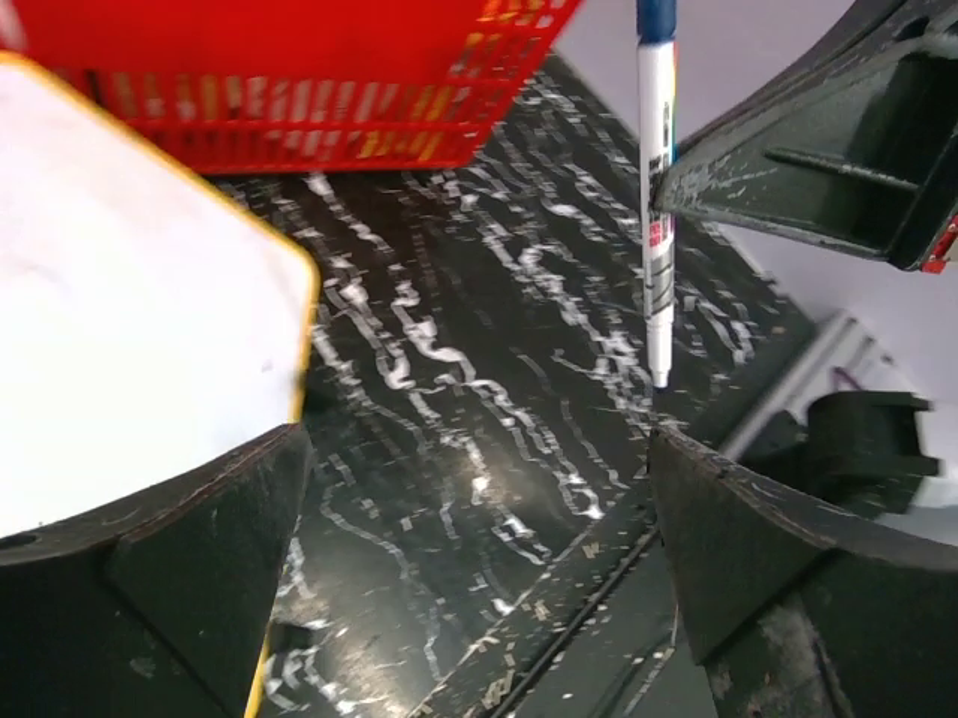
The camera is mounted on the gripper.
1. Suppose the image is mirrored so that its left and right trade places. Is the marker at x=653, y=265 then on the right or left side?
Left.
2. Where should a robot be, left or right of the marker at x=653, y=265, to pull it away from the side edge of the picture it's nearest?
Left.
